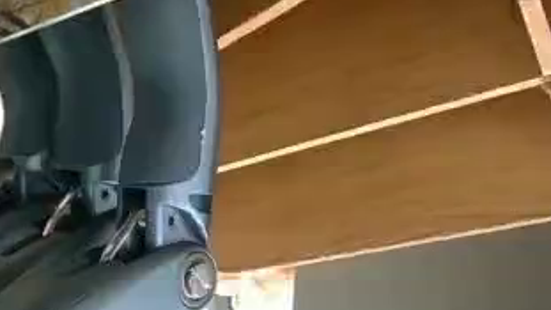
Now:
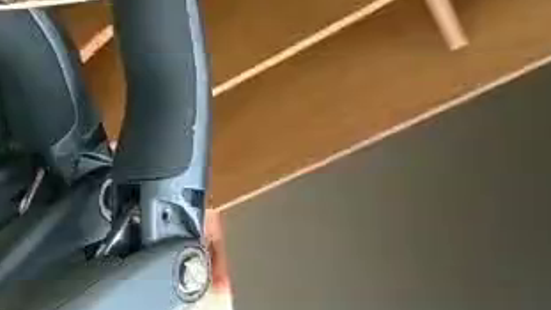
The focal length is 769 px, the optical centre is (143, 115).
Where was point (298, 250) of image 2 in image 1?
[365, 293]
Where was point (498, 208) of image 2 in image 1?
out of view
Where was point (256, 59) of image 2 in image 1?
[340, 129]
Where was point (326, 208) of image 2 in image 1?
[405, 255]
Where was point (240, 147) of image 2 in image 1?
[310, 206]
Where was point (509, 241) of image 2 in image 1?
out of view
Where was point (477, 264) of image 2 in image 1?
out of view
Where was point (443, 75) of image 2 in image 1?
out of view
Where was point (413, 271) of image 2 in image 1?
out of view
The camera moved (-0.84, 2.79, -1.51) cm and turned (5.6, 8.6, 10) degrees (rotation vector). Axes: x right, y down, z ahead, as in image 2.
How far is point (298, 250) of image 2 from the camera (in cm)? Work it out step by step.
In image 1: (365, 293)
Lens distortion: small
Corrected for the turn = (365, 293) rotated by (-5.6, -8.6, -10) degrees = (282, 335)
Parallax in y = 335 - 250 = 85 px
Pixels from centre = 335 - 115 = 220 px
Depth = (focal length × move down - pixels from centre × move ahead) / parallax = (769 × 2.79 - 220 × (-1.51)) / 85 = (2145.51 - (-332.2)) / 85 = 2477.71 / 85 = 29.1 cm
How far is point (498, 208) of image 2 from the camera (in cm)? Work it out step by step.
In image 1: out of view, so can't triangulate
Depth by eye ≈ 25.8 cm
